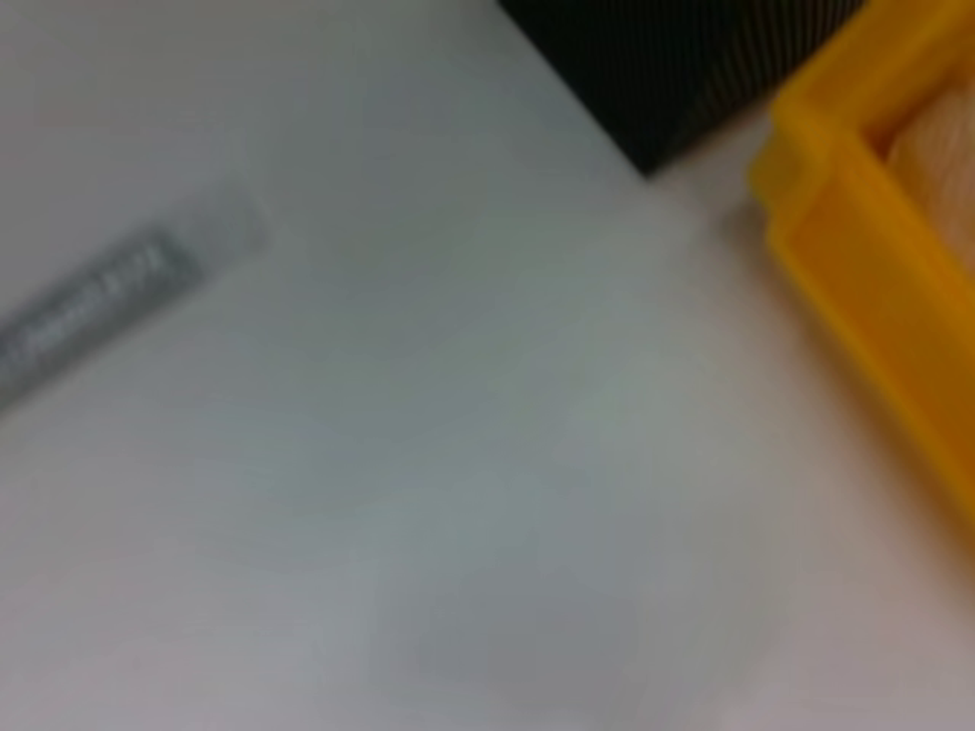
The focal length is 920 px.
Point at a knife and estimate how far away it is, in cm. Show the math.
Pixel: (93, 311)
Edge pixels: (95, 254), (138, 322)
Span in the image = sqrt((138 - 95)^2 + (322 - 254)^2) = 80 px
Physical span: about 2.0 cm
Distance from the camera = focal length * physical span / span in the image = 920 * 2.0 / 80 = 23.0 cm
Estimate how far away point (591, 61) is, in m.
0.22
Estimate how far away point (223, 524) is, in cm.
21.7
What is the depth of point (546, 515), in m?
0.22
